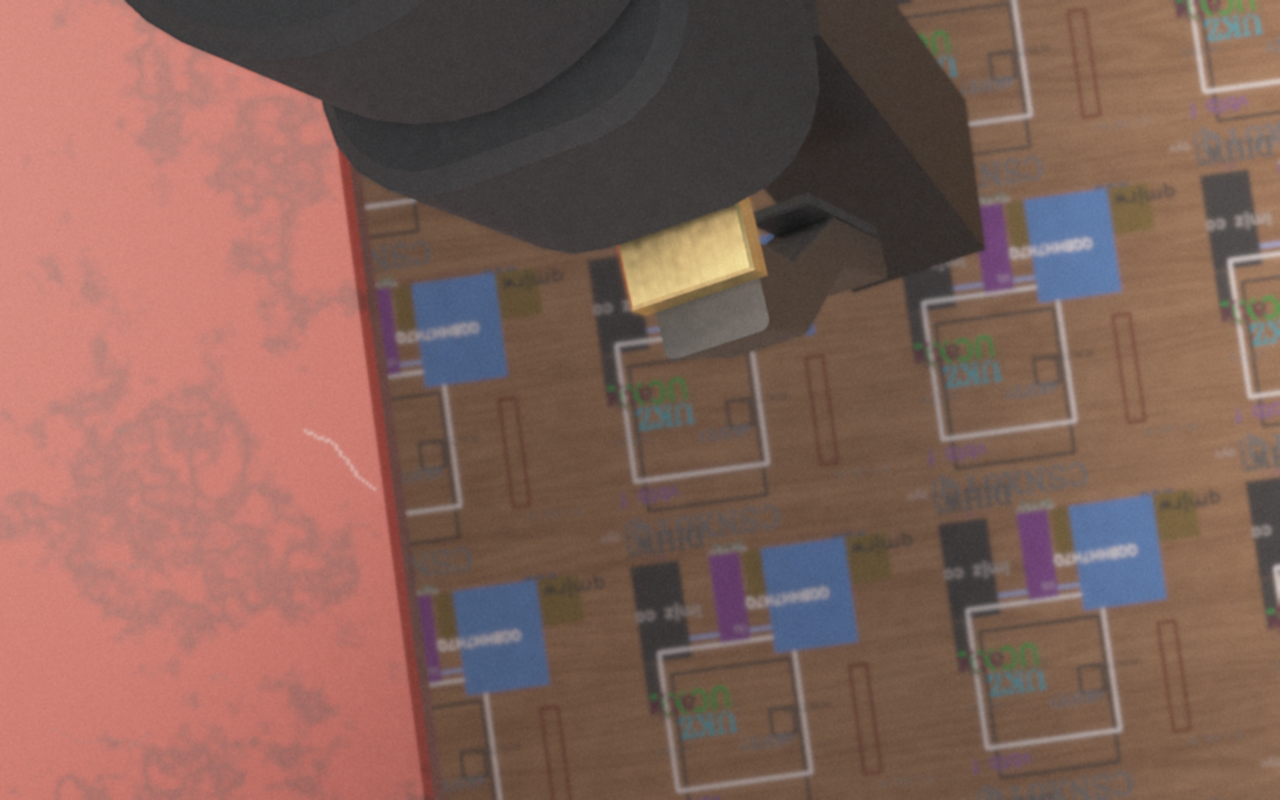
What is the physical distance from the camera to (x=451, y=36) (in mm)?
357

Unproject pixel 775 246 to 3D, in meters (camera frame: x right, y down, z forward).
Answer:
(0.022, -0.025, 0.472)

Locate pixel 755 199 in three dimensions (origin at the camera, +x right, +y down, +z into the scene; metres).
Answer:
(0.057, -0.099, 1.431)

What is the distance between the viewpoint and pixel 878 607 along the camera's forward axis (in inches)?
55.91

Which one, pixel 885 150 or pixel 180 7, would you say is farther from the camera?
pixel 885 150

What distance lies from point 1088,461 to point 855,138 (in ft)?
3.093

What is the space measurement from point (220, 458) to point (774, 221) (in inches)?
6.68

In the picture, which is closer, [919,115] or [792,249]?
[792,249]

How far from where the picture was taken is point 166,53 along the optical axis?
60.6cm

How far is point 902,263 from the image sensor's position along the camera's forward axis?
1.754 ft

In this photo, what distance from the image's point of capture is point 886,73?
507 millimetres

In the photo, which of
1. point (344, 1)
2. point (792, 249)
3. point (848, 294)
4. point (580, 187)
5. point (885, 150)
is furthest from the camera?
point (848, 294)

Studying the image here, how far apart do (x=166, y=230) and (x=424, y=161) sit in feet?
0.738

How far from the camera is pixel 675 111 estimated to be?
386 mm

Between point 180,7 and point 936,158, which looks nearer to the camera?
point 180,7

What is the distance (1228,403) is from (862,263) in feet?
3.183

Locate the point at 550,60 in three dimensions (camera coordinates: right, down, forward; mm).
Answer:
(-12, -44, 375)

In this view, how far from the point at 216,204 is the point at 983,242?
168 mm

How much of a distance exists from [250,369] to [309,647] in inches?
2.31

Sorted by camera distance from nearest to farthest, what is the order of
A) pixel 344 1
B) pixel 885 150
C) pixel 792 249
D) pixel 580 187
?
pixel 344 1 < pixel 580 187 < pixel 792 249 < pixel 885 150

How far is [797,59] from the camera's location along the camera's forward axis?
414 mm

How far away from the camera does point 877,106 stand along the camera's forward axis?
49.6 centimetres

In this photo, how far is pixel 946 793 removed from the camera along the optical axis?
1.415 metres
